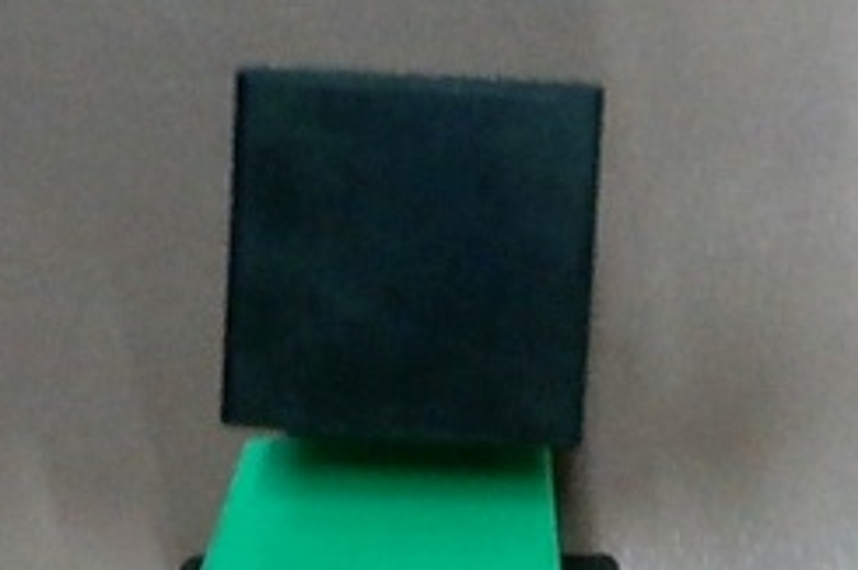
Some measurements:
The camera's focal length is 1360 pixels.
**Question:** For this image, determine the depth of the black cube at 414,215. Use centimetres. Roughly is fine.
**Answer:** 13cm.

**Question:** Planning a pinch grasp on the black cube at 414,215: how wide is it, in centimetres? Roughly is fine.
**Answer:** 3cm.

